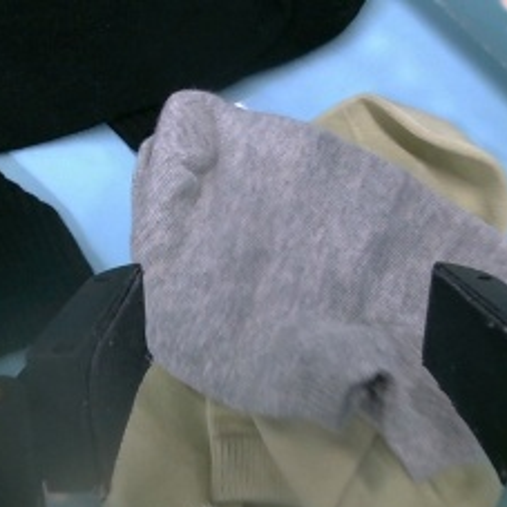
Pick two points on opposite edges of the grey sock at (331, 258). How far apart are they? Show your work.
True span ~ 7.8 cm
Opposite edges: (255, 412), (381, 160)
Span in pixels = sqrt((381 - 255)**2 + (412 - 160)**2) = 282 px
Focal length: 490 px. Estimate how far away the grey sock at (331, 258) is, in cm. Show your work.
Depth = focal length * true span / span in pixels = 490 * 7.8 / 282 = 13.6 cm
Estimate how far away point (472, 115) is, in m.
0.157
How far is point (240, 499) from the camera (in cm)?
13.6
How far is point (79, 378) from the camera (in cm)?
6.5
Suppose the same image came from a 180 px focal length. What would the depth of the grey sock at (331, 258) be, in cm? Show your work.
Depth = focal length * true span / span in pixels = 180 * 7.8 / 282 = 5.0 cm
